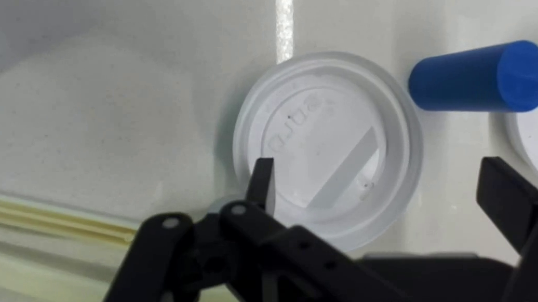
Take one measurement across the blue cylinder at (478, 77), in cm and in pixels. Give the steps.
Actual size ≈ 2.7 cm
Edge pixels: (473, 49), (485, 111)
Size in the image = √((485 - 473)² + (111 - 49)²) = 63 px
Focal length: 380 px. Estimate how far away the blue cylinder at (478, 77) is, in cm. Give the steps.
Distance = focal length × actual size / size in the image = 380 × 2.7 / 63 = 16.3 cm
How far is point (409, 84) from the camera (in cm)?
20.6
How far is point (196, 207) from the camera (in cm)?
17.3
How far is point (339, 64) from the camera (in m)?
0.183
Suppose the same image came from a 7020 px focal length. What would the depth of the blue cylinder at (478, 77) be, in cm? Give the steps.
Distance = focal length × actual size / size in the image = 7020 × 2.7 / 63 = 300.9 cm
